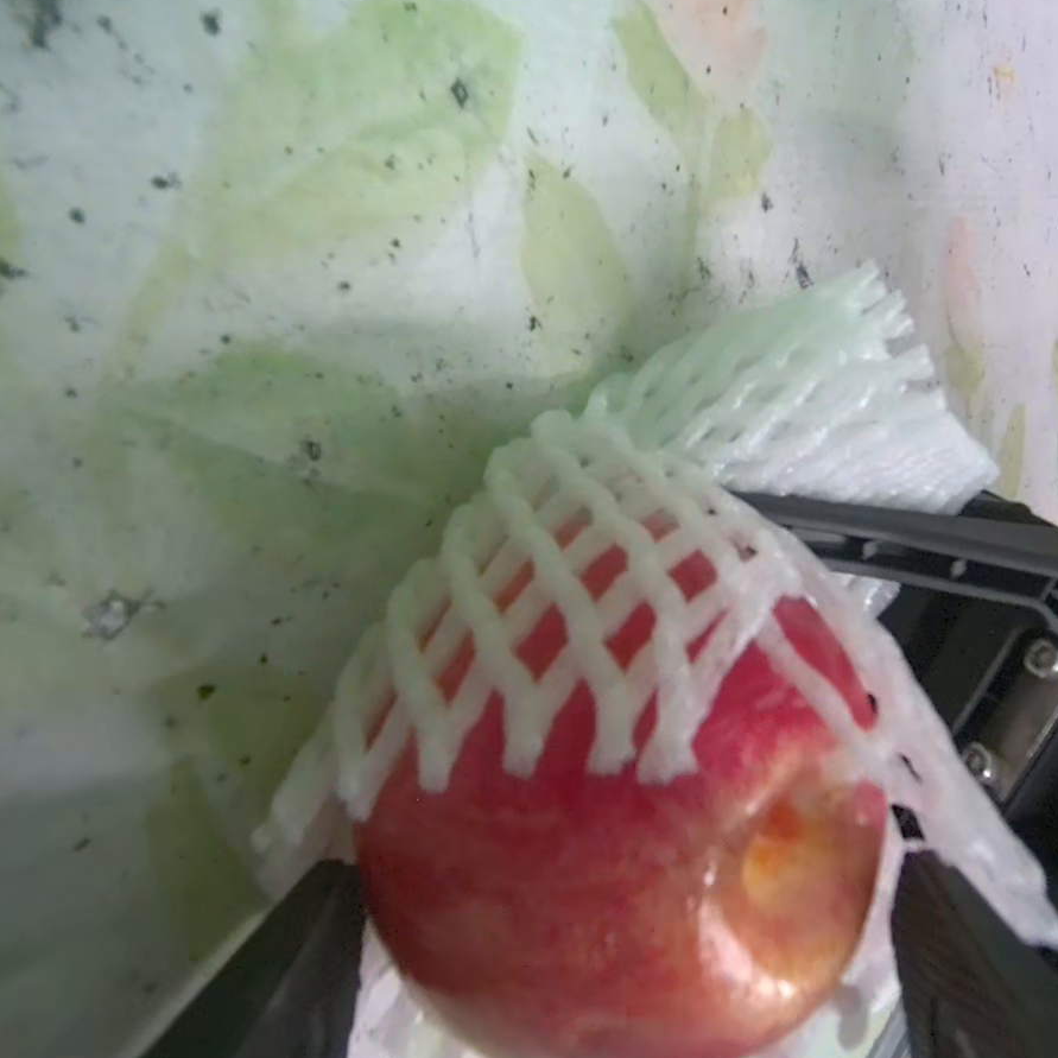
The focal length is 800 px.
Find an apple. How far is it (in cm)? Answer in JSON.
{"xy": [582, 949], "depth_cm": 7.7}
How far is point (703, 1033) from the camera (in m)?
0.080
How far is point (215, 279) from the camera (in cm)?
9.3
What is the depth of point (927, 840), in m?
0.103
